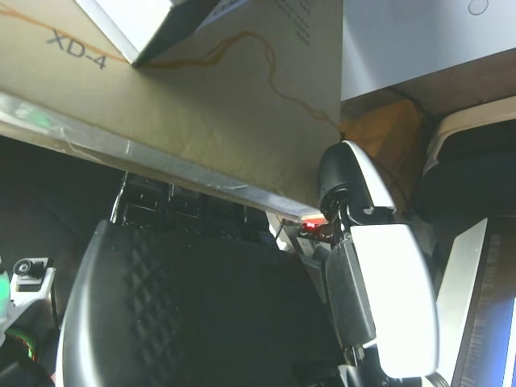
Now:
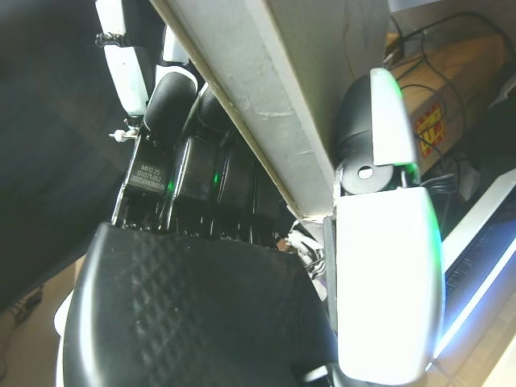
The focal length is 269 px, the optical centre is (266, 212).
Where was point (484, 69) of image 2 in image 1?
[404, 135]
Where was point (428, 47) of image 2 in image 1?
[345, 119]
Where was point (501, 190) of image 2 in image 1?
[465, 258]
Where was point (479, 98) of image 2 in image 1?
[409, 164]
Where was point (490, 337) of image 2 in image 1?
out of view
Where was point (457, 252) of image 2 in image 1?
[447, 362]
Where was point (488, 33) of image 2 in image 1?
[396, 98]
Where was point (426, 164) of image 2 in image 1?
hidden
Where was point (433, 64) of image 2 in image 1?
[353, 138]
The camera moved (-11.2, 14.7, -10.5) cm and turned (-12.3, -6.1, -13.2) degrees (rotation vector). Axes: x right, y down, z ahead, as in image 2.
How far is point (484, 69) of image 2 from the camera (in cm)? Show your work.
Same point in image 1: (404, 135)
Lens distortion: too large to triangulate
Estimated depth ~ 70.2 cm
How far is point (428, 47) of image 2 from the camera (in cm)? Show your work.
Same point in image 1: (345, 119)
Lens distortion: too large to triangulate
Estimated depth ~ 87.1 cm
